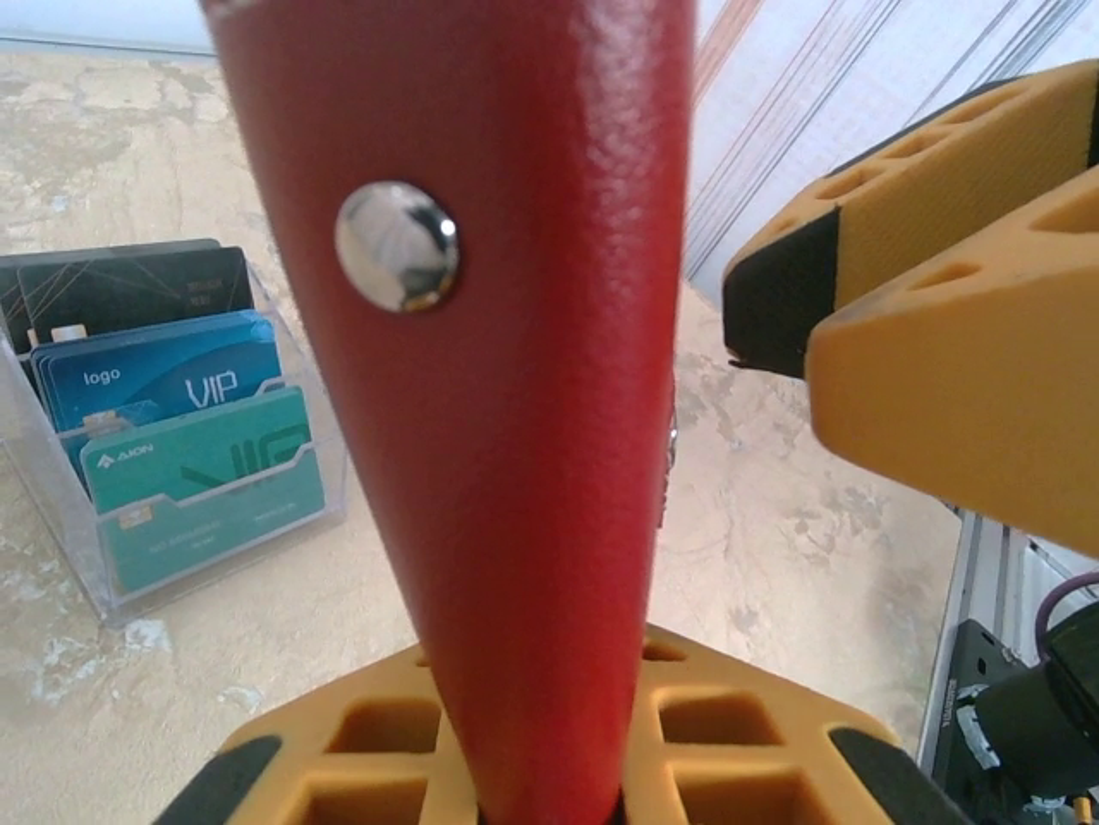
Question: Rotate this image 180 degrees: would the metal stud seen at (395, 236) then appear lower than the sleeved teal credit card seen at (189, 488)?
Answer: yes

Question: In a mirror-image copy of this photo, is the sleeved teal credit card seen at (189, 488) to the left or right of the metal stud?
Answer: right

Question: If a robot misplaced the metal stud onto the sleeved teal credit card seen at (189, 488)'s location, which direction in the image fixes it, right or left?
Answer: right

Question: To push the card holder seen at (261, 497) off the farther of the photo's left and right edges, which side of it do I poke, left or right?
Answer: left

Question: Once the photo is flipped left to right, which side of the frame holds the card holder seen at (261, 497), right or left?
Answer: right

